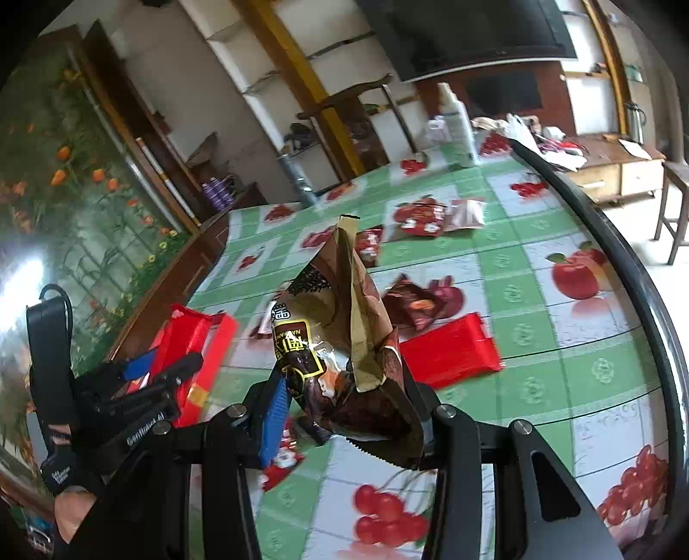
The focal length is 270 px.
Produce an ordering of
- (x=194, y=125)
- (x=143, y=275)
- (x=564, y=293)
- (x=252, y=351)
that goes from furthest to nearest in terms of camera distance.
(x=194, y=125), (x=143, y=275), (x=252, y=351), (x=564, y=293)

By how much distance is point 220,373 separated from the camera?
13.38 inches

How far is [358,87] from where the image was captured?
85.9 cm

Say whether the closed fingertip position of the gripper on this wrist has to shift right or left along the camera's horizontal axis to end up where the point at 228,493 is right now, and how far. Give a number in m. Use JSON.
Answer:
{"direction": "left", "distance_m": 0.026}

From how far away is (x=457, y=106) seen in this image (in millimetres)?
356

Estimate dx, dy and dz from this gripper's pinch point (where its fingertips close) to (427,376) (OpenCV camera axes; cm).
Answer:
(6.7, 3.1, 6.6)

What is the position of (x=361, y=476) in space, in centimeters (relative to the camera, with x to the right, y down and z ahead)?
(1.6, 14.3, 16.9)

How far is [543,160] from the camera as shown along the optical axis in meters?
0.329

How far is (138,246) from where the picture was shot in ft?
3.662

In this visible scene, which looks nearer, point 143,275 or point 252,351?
point 252,351

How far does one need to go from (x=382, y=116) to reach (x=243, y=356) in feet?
4.975

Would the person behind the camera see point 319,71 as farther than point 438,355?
Yes

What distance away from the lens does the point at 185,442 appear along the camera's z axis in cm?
6.1

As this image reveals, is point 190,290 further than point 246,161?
No

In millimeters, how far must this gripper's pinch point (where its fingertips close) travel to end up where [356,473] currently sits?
115

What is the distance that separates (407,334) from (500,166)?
38.7 cm

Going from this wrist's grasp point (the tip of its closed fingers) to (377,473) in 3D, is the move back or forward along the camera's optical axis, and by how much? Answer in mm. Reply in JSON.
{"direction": "forward", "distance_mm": 37}

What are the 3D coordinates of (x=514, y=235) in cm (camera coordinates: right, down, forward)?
(20.9, -6.8, 26.6)

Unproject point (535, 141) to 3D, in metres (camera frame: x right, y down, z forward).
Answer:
(1.172, -0.909, 1.084)

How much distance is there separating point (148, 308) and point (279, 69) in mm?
1446

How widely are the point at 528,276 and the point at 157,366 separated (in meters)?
0.375

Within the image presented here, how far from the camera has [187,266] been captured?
4.286 ft

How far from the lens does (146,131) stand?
1128 mm

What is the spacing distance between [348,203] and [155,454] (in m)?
0.560

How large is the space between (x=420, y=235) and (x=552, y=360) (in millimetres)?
237

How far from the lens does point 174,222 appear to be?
4.336 feet

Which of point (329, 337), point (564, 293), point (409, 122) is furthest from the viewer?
point (409, 122)
